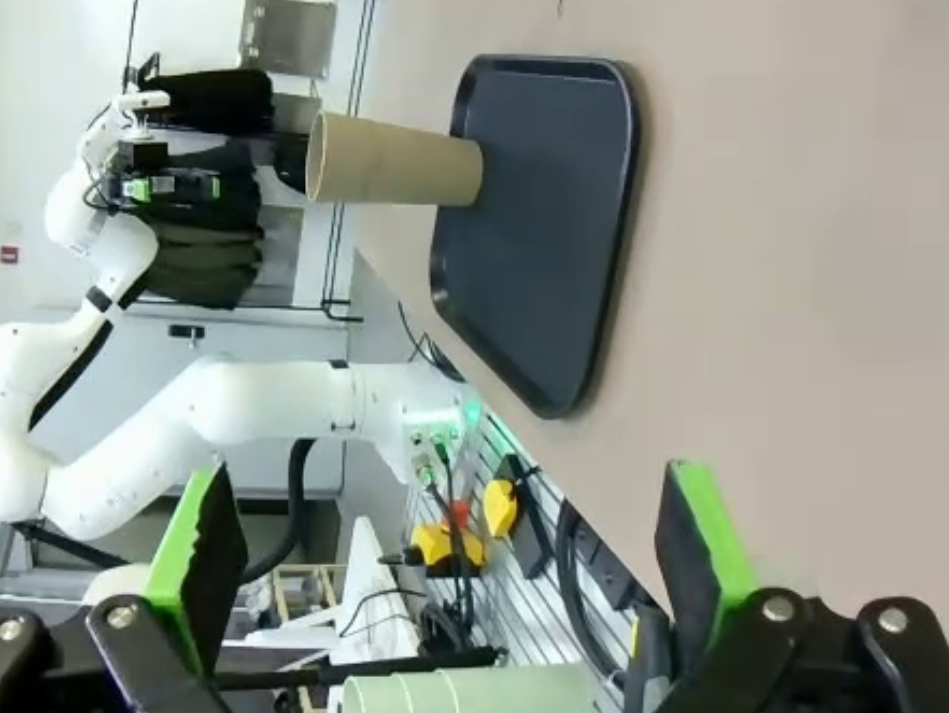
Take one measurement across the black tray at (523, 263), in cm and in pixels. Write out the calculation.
Physical size ~ 26.5 cm
Opposite edges: (506, 382), (557, 59)
Apparent size = sqrt((557 - 506)**2 + (382 - 59)**2) = 327 px
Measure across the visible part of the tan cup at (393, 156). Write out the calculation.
Physical size ~ 7.2 cm
Opposite edges: (392, 204), (395, 126)
Apparent size = sqrt((395 - 392)**2 + (204 - 126)**2) = 78 px
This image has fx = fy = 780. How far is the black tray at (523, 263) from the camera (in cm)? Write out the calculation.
Distance from the camera = focal length * physical size / apparent size = 780 * 26.5 / 327 = 63.2 cm
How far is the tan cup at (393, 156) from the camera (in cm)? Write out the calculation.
Distance from the camera = focal length * physical size / apparent size = 780 * 7.2 / 78 = 72.0 cm
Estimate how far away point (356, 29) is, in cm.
429.3
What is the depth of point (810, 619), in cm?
9.4
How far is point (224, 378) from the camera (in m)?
0.952
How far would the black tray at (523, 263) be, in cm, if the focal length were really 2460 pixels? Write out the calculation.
Distance from the camera = focal length * physical size / apparent size = 2460 * 26.5 / 327 = 199.4 cm
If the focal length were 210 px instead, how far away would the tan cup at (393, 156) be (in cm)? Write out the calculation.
Distance from the camera = focal length * physical size / apparent size = 210 * 7.2 / 78 = 19.4 cm
